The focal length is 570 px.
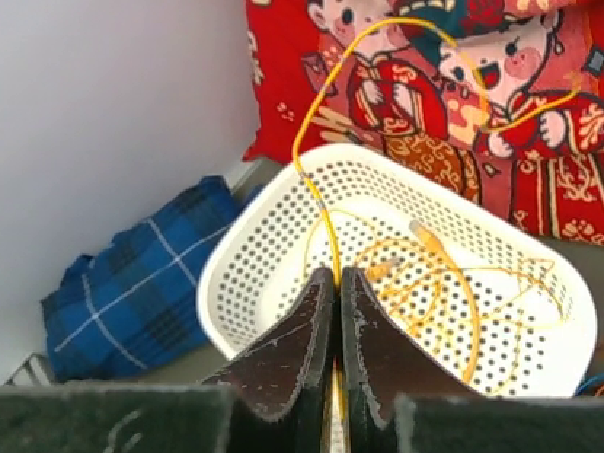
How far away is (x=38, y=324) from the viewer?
772 millimetres

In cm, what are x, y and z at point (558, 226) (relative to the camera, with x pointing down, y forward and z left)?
(0.0, 51.2, -23.8)

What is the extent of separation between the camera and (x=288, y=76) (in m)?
0.644

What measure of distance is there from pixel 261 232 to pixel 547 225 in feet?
0.971

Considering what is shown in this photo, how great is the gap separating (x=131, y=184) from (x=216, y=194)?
130 millimetres

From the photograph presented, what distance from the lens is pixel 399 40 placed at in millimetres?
517

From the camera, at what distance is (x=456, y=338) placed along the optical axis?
529 mm

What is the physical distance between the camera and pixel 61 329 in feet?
2.170

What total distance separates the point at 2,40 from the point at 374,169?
0.391 m

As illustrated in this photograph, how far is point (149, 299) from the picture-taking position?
64.5 cm

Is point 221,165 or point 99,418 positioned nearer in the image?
point 99,418

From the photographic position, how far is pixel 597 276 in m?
0.497

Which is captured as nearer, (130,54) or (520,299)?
(520,299)

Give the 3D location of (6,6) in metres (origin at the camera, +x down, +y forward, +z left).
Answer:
(-0.214, 0.568, 0.286)

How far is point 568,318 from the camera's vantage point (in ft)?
1.474

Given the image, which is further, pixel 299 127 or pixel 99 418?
pixel 299 127

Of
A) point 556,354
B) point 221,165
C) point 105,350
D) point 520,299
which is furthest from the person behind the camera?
point 221,165

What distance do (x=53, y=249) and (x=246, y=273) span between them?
268 millimetres

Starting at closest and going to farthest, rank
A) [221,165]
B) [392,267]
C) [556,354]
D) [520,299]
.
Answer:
[556,354] < [520,299] < [392,267] < [221,165]

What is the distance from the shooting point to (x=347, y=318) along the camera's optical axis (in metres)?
0.108

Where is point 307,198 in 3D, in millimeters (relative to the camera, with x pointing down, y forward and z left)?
(-32, 647, -8)

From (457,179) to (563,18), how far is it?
210mm

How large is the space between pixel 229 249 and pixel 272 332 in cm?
51.4
